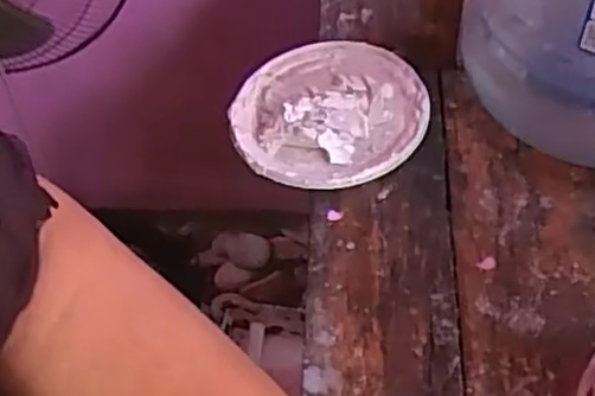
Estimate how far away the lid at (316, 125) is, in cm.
70.5
